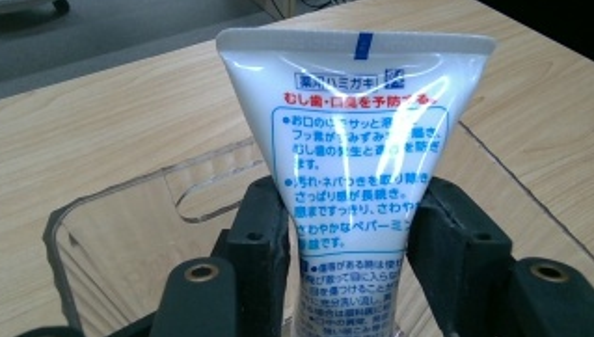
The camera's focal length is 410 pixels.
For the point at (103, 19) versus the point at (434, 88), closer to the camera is the point at (434, 88).
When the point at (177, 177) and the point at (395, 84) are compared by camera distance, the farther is the point at (177, 177).
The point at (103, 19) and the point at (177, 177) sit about 63 in from each other.
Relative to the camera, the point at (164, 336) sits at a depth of 2 in.
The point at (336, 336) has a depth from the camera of 3 in.
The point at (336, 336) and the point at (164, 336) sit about 2 in from each other.
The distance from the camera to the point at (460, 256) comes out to 3 in.
